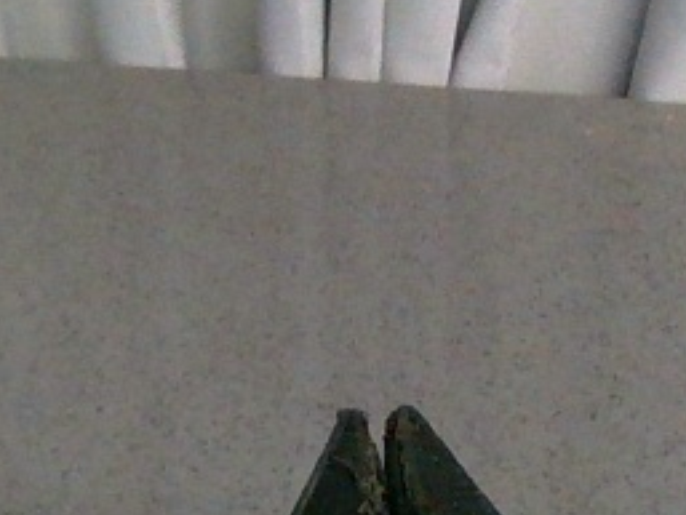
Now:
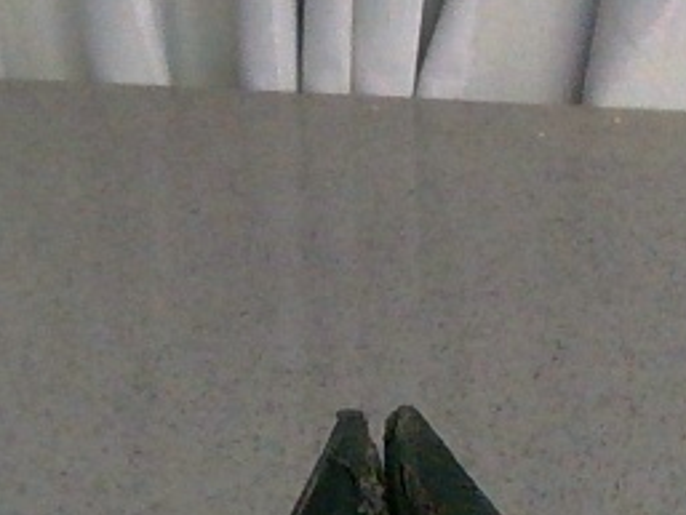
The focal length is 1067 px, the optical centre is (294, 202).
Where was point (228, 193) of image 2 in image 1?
[250, 195]
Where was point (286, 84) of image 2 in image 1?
[311, 70]
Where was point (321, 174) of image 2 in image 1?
[350, 175]
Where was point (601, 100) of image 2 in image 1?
[653, 93]
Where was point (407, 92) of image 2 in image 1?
[442, 80]
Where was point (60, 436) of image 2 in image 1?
[68, 478]
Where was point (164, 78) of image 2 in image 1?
[179, 61]
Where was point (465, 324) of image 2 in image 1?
[512, 352]
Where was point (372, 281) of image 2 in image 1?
[409, 300]
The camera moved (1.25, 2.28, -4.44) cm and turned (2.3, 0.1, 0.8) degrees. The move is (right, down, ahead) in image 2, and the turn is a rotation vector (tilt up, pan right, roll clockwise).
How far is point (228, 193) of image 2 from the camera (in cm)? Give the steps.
Same point in image 1: (250, 195)
Lens distortion: small
With the camera's turn undone = (250, 195) rotated by (-2.3, -0.1, -0.8) degrees = (248, 238)
Parallax in y = 238 − 193 = 45 px
Pixels from centre = 238 − 202 = 36 px
Depth = (focal length × move down − pixels from centre × move ahead) / parallax = (1067 × 2.28 − 36 × (-4.44)) / 45 = (2432.76 − (-159.84)) / 45 = 2592.6 / 45 = 57.6 cm
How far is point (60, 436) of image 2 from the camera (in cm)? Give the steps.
Same point in image 1: (68, 478)
Lens distortion: small
With the camera's turn undone = (68, 478) rotated by (-2.3, -0.1, -0.8) degrees = (68, 528)
Parallax in y = 528 − 436 = 92 px
Pixels from centre = 528 − 202 = 326 px
Depth = (focal length × move down − pixels from centre × move ahead) / parallax = (1067 × 2.28 − 326 × (-4.44)) / 92 = (2432.76 − (-1447.44)) / 92 = 3880.2 / 92 = 42.2 cm
